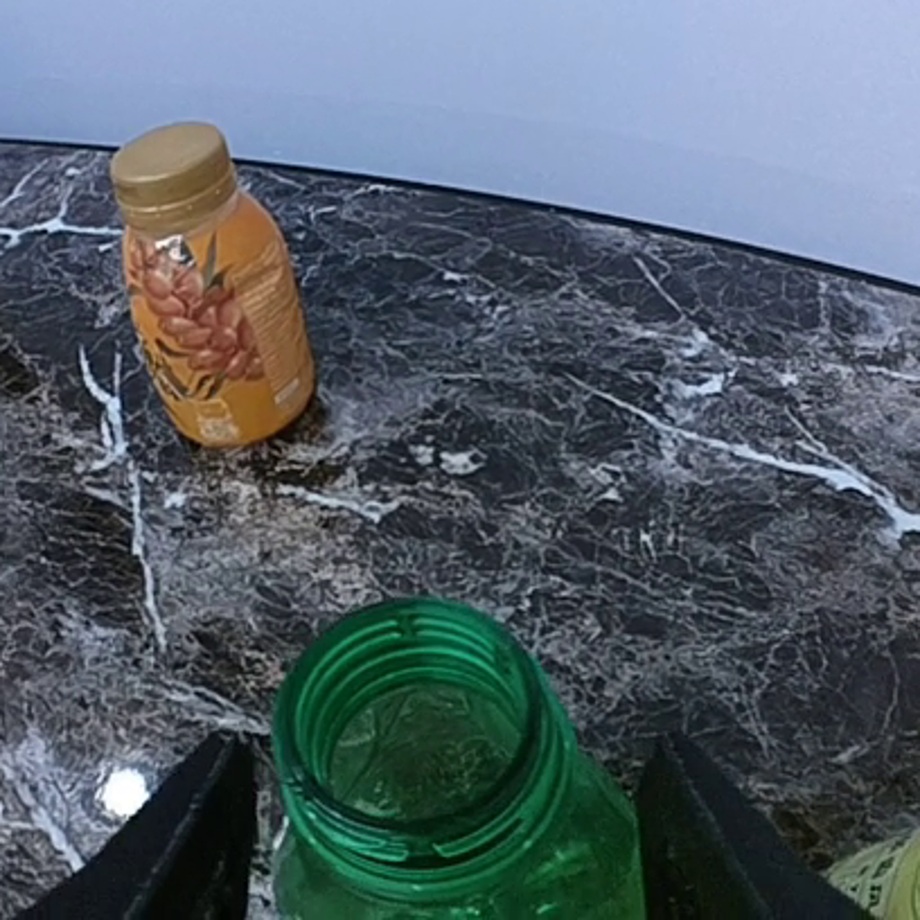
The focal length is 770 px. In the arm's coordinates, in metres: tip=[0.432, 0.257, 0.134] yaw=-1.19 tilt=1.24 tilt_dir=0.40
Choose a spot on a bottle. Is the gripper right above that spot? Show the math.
Bottle: pixel (215, 310)
Going straight down, the gripper lands at: (470, 892)
Offset right in the picture ≈ -0.081 m
Offset up in the picture ≈ 0.162 m
Picture right, in the arm's axes = (cos(yaw), sin(yaw)) = (cos(-1.19), sin(-1.19)) = (0.372, -0.928)
Picture up, in the arm's axes = (-sin(yaw), cos(yaw)) = (0.928, 0.372)
Move = offset right * picture right + offset up * picture up = -0.081 * (0.372, -0.928) + 0.162 * (0.928, 0.372) = (0.120, 0.135) m
Goal = tip + move = (0.432, 0.257) + (0.120, 0.135) = (0.552, 0.392) m
Distance to move = sqrt(0.120^2 + 0.135^2) = 0.181 m
Lined up (within 0.02 m)? 0.181 >= 0.02, so no
